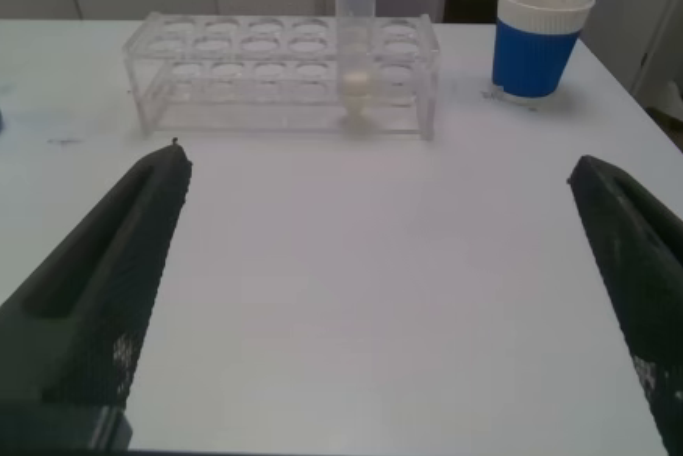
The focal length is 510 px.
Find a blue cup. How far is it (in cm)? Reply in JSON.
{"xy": [537, 19], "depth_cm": 40.2}
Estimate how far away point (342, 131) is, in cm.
41.7
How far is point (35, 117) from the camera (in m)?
0.439
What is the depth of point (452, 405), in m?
0.243
